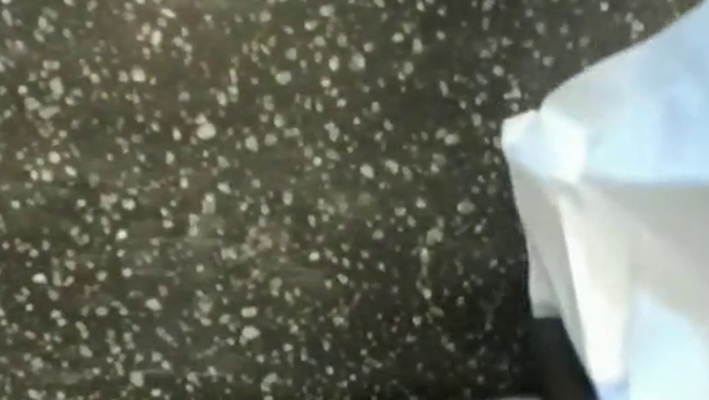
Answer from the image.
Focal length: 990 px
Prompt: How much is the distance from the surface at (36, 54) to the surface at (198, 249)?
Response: Looks like 4.6 centimeters.

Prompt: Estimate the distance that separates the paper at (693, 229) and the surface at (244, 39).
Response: 8.6 centimeters or so.

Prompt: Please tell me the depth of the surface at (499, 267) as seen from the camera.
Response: Depth: 18.4 centimeters.

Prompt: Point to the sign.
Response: I can't tell, because I don't see any sign.

